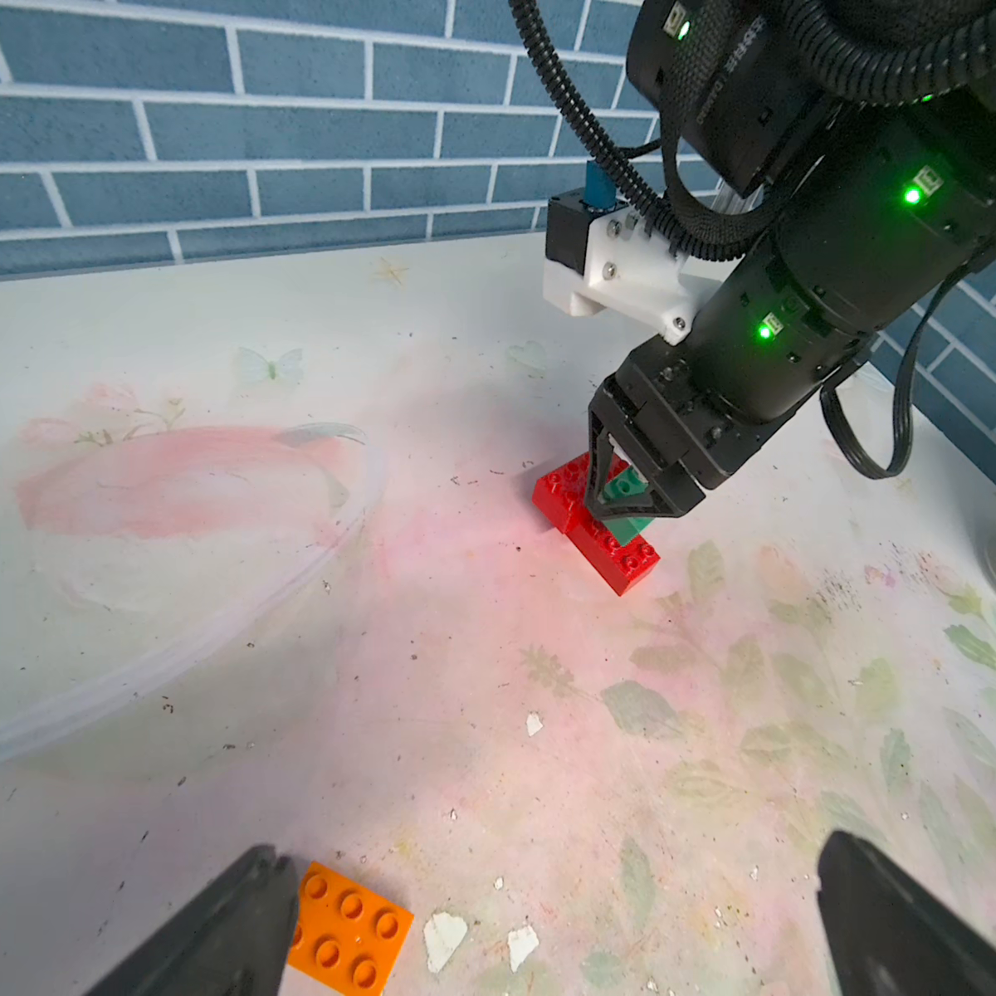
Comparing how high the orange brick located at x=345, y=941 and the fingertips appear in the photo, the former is lower.
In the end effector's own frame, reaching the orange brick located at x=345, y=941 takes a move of 8.2 cm left, 14.3 cm down and 6.5 cm forward.
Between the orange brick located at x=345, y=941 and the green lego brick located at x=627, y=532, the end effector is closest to the orange brick.
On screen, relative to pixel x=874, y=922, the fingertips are higher.
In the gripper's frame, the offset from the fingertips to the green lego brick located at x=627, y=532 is 4.2 cm right, 5.8 cm down and 22.6 cm forward.
